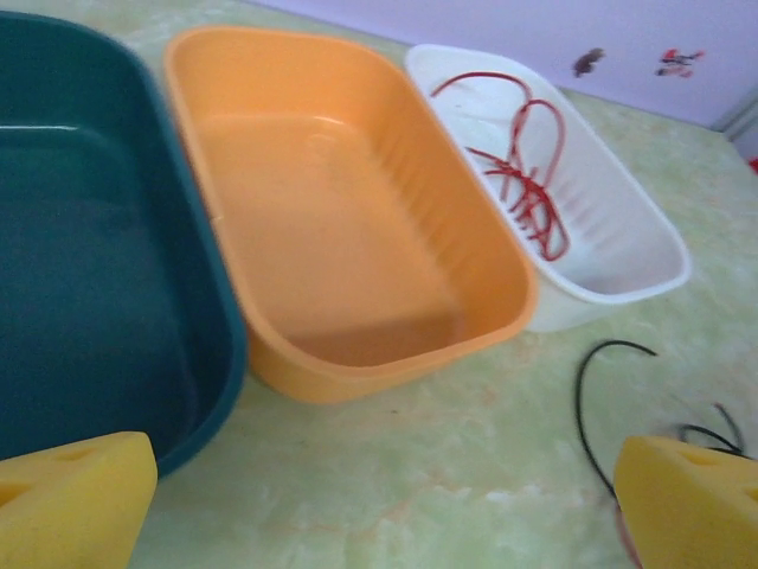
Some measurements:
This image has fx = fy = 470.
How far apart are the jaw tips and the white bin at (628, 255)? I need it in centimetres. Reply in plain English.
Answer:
The white bin at (628, 255) sits 34.1 centimetres from the gripper's fingertips.
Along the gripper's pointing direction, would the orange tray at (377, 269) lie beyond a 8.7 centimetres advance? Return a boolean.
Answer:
True
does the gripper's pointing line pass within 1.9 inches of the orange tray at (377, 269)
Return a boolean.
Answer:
False
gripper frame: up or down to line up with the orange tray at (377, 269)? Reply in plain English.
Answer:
To aim directly at the orange tray at (377, 269), the end effector must shift, in its own frame, down.
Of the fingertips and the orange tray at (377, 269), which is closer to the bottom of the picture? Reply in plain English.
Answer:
The fingertips are closer to the bottom edge than the orange tray at (377, 269).
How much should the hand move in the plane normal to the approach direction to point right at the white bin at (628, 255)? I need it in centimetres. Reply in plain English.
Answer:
The in-plane displacement from the gripper axis to the white bin at (628, 255) amounts to 19.2 centimetres to the right and 8.7 centimetres down.
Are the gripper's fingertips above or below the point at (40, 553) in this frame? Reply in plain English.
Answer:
The gripper's fingertips appear above the point at (40, 553) in the frame.
